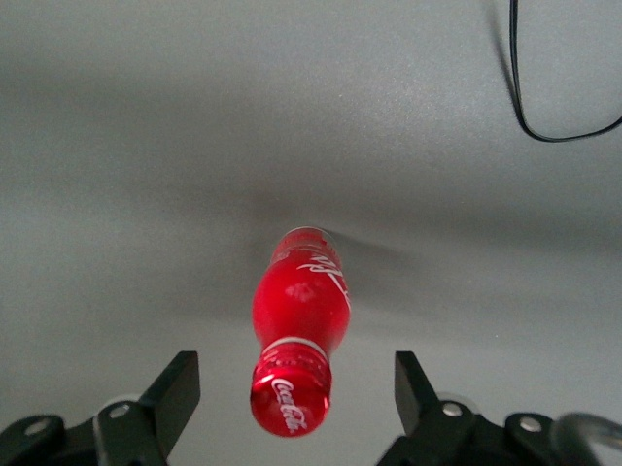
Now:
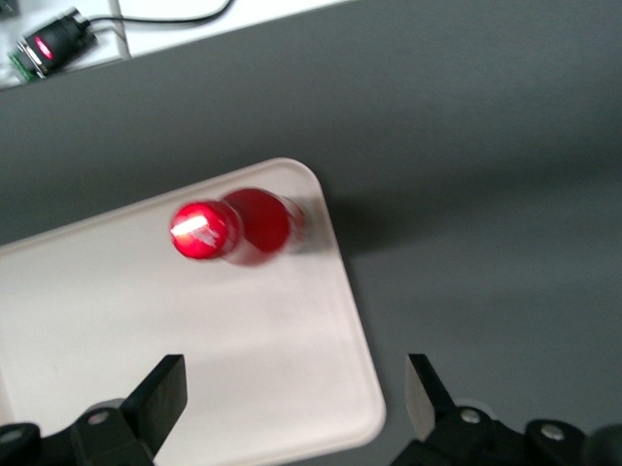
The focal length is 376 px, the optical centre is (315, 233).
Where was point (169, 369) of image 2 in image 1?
on the gripper
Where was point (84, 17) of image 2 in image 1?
out of view
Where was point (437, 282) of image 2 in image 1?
[55, 283]
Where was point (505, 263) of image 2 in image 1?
[130, 283]
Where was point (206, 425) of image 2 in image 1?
out of view
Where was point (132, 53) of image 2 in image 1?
out of view
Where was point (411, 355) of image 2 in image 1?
on the gripper
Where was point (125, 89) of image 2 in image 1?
out of view
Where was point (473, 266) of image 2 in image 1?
[96, 277]
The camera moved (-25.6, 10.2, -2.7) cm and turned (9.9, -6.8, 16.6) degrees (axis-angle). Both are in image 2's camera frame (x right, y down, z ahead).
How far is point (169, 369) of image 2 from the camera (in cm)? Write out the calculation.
Same point in image 1: it moves with the camera, so can't triangulate
Estimated depth: about 12.5 cm
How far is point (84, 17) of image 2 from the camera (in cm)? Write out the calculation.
Same point in image 1: out of view, so can't triangulate
Estimated depth: about 34.5 cm
